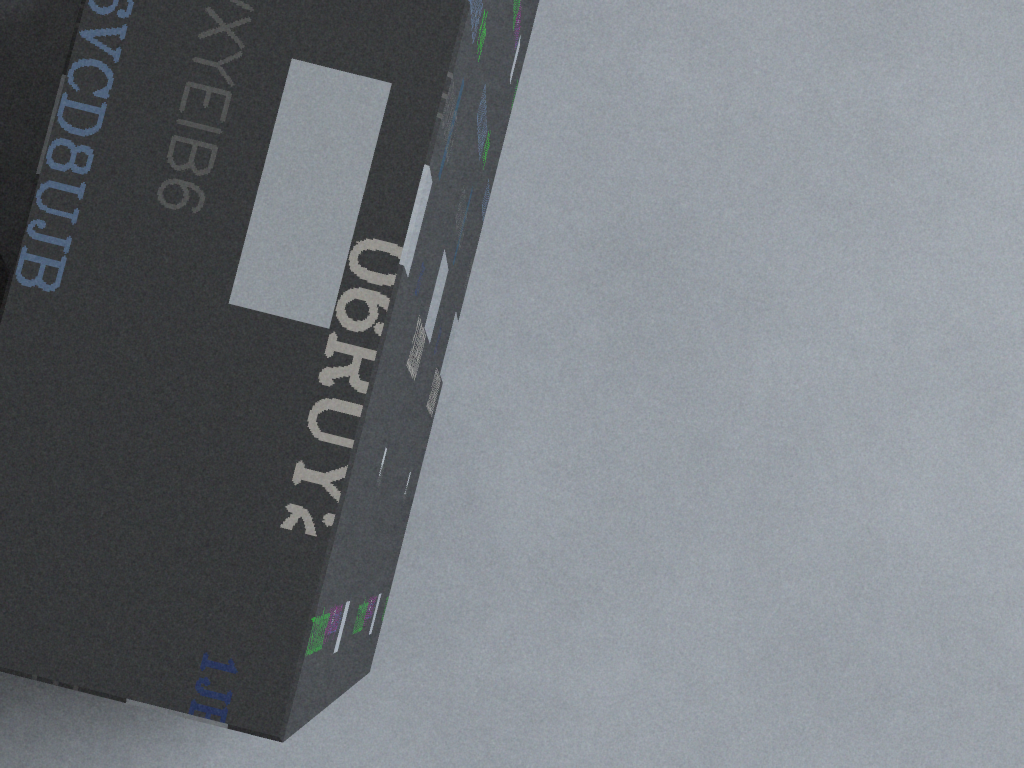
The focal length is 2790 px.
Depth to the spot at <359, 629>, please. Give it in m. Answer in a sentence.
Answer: I'd say 0.615m.
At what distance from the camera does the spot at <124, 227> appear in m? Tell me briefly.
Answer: 0.450m.
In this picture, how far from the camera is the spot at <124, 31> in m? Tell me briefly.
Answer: 0.452m, roughly.
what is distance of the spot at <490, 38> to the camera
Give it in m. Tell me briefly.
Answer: Somewhere near 0.543m.
